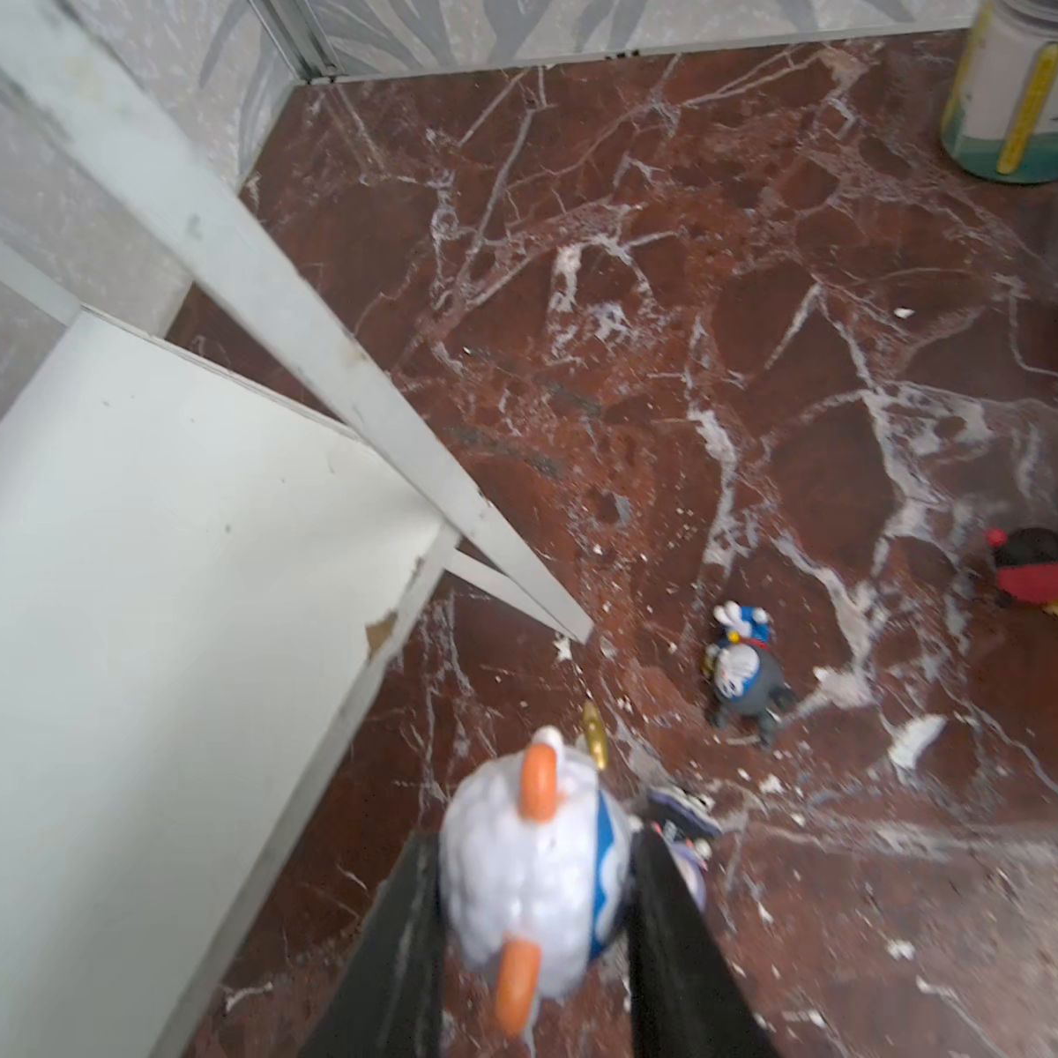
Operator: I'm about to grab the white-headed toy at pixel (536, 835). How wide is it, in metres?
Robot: About 0.028 m
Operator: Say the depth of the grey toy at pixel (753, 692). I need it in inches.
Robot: About 9.8 in
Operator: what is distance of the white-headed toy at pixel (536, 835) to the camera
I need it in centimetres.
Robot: About 7.9 cm
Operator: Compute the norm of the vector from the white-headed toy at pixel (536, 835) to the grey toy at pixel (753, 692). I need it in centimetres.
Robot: About 19.5 cm
